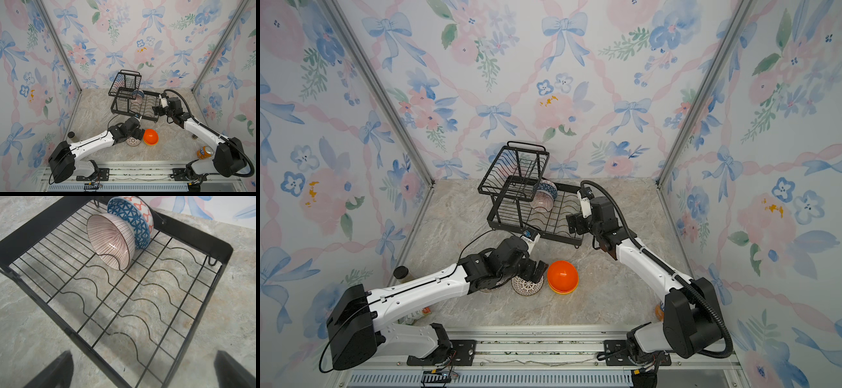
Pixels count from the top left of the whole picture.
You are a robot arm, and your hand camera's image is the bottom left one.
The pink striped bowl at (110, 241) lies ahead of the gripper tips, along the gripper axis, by 27.7 centimetres.
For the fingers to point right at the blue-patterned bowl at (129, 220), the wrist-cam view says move up.
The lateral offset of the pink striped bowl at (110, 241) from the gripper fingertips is 7.4 centimetres to the left.
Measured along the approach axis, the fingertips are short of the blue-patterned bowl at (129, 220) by 24.3 centimetres.
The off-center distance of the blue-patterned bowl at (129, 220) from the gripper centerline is 2.6 centimetres to the left.
